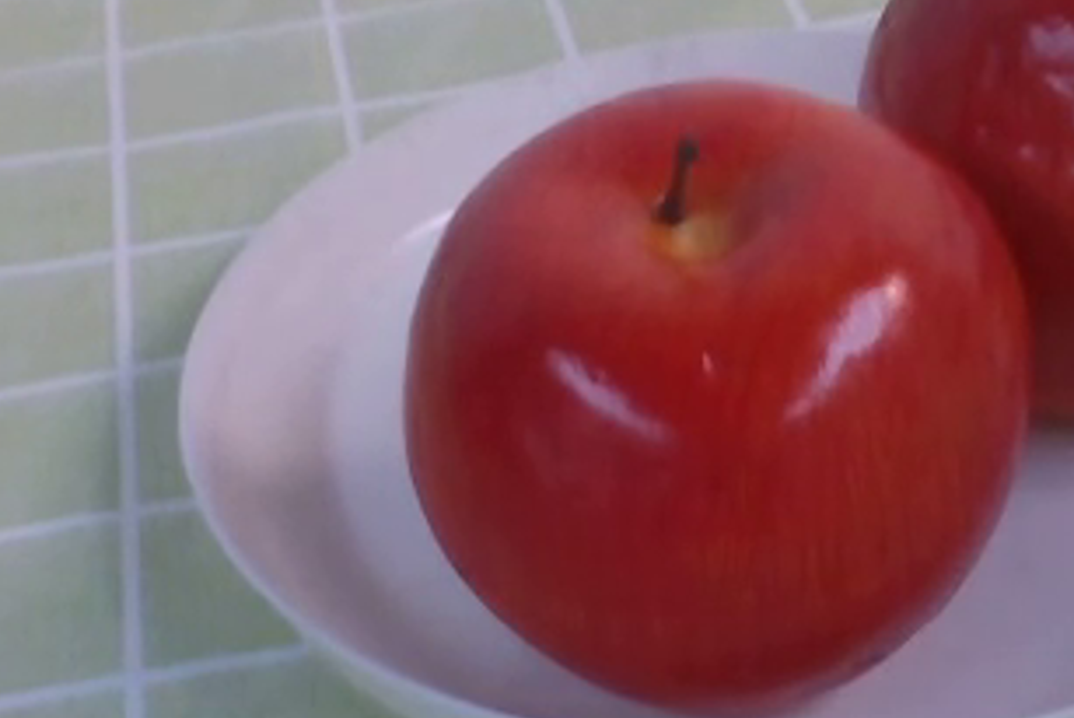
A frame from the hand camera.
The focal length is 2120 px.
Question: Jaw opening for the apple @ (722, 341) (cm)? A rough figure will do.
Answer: ~8 centimeters

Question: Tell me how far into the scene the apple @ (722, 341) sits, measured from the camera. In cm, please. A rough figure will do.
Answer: ~24 centimeters

